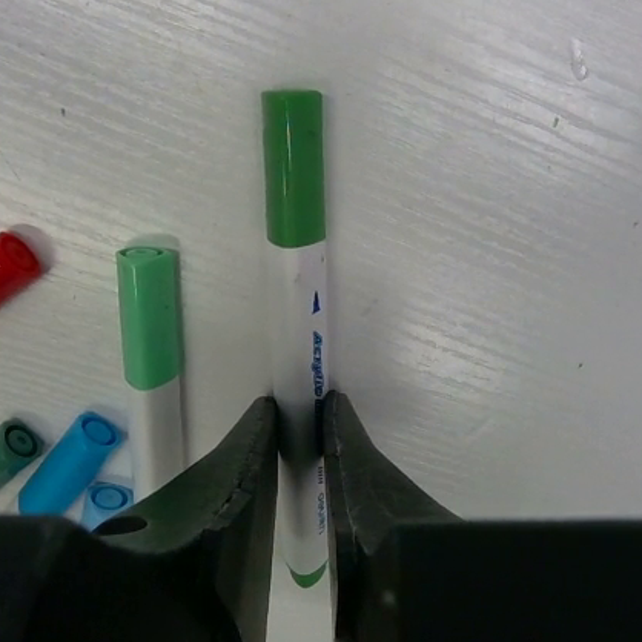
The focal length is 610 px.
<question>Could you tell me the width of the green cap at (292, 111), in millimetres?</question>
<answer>The green cap at (292, 111) is roughly 12 mm across.</answer>
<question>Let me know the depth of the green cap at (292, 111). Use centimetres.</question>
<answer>The camera sees the green cap at (292, 111) at a depth of 12 cm.</answer>
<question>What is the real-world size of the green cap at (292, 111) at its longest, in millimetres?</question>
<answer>Based on the photo, the length of the green cap at (292, 111) is estimated at 30 mm.</answer>
